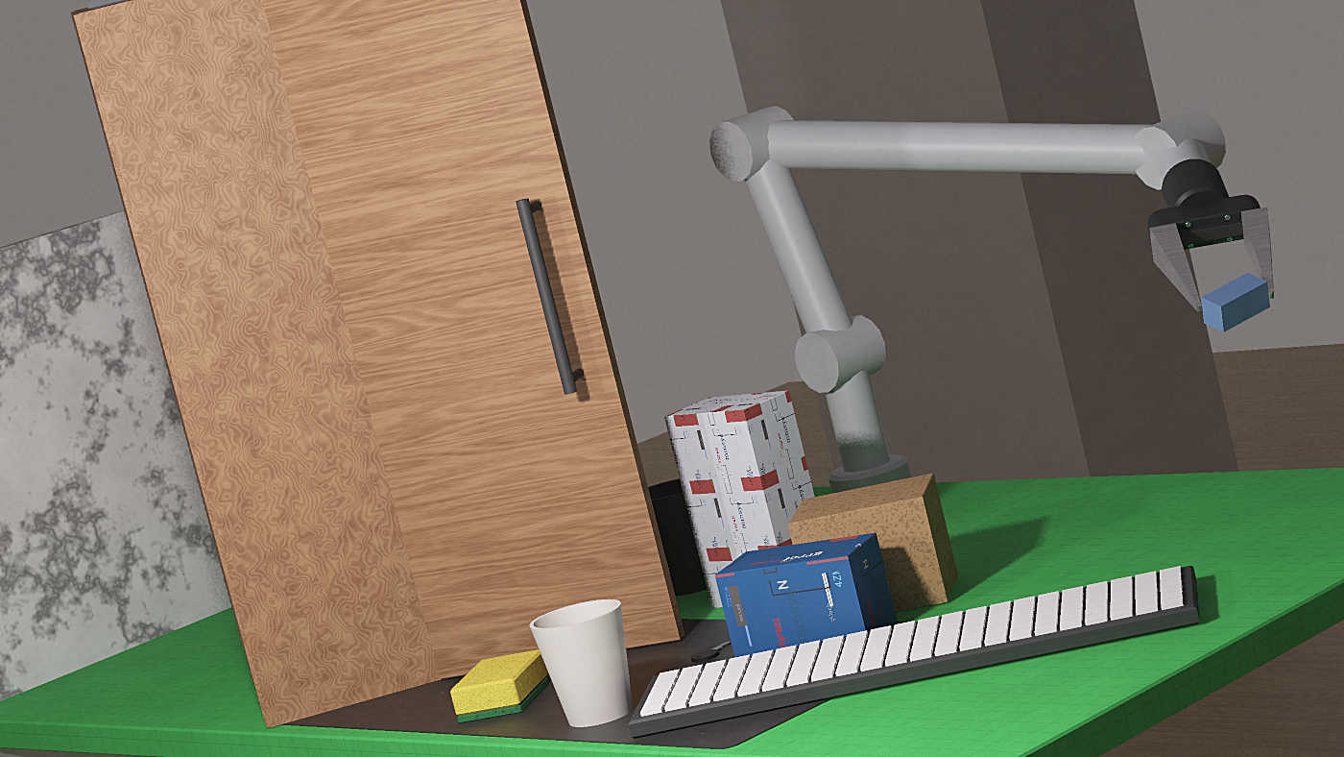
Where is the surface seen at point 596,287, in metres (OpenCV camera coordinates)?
(-0.062, -0.075, 2.840)

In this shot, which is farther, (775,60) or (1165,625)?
(775,60)

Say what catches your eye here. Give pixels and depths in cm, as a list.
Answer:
- key [708,653]: 280.0 cm
- cup [587,660]: 265.7 cm

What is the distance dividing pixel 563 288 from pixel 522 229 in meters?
0.067

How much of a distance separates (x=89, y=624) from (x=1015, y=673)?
1210 millimetres

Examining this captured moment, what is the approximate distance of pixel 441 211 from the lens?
2.854 metres

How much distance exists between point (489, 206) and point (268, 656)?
43.4 centimetres

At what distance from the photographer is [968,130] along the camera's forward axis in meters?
3.155

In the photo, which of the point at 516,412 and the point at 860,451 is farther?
the point at 860,451

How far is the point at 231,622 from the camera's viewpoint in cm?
343.9

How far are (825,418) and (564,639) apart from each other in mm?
3313

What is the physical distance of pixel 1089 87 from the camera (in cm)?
558.7

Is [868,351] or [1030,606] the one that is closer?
[1030,606]

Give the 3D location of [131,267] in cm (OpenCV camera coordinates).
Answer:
(-54.3, -11.1, 346.0)

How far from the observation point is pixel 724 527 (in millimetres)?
2941

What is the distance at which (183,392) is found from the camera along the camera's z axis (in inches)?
113.92

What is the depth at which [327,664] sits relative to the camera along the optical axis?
2940 mm

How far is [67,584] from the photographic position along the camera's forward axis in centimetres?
339.3
